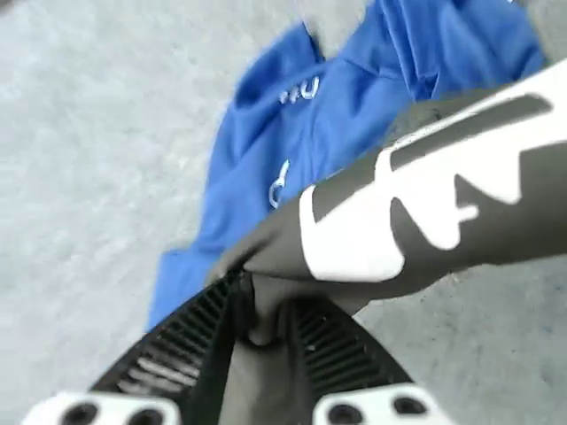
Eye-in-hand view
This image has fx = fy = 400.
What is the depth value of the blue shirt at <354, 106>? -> 26.7 centimeters.
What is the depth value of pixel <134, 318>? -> 35.6 centimeters.
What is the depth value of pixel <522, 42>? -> 23.8 centimeters.
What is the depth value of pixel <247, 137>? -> 29.3 centimeters.
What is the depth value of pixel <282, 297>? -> 11.9 centimeters.
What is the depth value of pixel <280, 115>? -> 29.0 centimeters.
